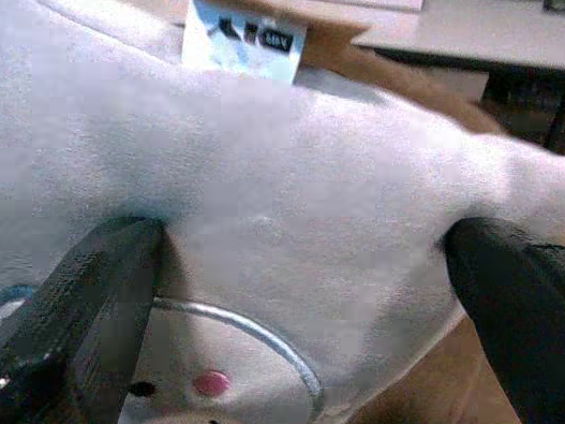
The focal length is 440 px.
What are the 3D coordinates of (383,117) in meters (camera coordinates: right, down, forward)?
(0.023, -0.021, 0.099)

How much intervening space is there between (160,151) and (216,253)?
0.027 metres

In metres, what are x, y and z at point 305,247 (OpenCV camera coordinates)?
(0.005, 0.008, 0.101)

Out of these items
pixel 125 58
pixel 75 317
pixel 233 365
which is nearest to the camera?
pixel 75 317

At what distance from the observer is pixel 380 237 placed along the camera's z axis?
10.1 centimetres

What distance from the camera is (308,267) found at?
103mm

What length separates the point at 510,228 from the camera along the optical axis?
0.298 feet

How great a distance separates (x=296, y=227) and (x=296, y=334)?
30 mm

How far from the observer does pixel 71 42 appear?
0.285 ft

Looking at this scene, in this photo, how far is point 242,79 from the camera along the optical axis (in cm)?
9.3

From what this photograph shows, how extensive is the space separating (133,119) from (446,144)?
0.070 metres

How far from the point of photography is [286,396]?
116mm

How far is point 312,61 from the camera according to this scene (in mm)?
102

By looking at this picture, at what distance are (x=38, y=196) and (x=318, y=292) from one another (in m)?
0.067

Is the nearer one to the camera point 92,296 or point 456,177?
point 92,296

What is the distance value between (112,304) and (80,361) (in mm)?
11

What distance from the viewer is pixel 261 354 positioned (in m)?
0.110

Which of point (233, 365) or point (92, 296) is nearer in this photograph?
point (92, 296)

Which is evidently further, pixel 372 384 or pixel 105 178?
pixel 372 384

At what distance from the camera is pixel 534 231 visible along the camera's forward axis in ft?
0.357

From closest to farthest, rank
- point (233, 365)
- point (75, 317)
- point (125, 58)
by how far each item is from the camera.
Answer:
1. point (75, 317)
2. point (125, 58)
3. point (233, 365)

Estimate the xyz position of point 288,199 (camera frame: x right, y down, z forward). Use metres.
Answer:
(0.001, -0.003, 0.097)

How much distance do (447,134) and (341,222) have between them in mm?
33
